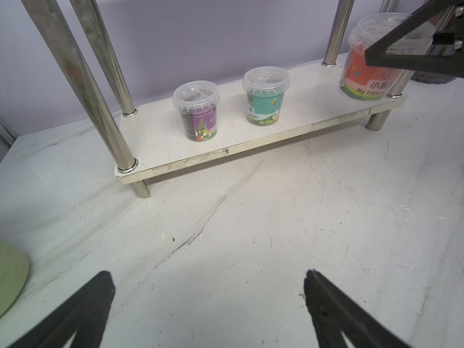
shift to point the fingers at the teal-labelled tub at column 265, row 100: 8.0 cm to the right, then 4.6 cm up
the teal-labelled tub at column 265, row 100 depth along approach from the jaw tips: 23.8 cm
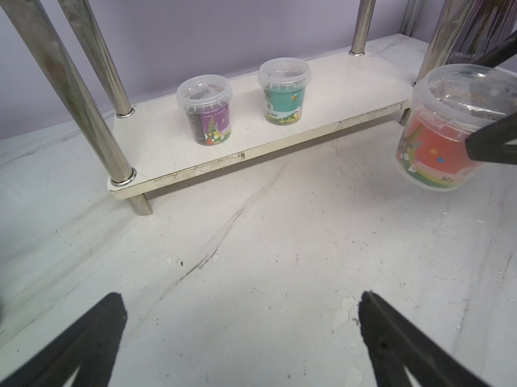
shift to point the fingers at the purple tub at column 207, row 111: 4.4 cm to the left, then 1.8 cm up
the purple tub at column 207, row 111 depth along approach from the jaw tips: 22.1 cm
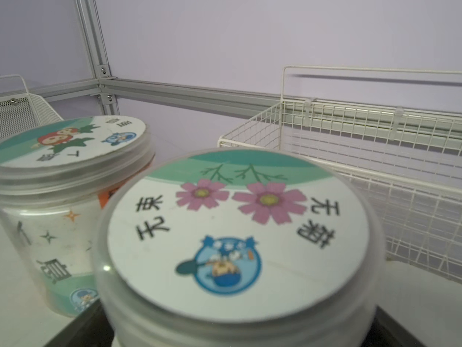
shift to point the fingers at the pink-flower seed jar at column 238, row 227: 0.2 cm to the right, then 4.6 cm up
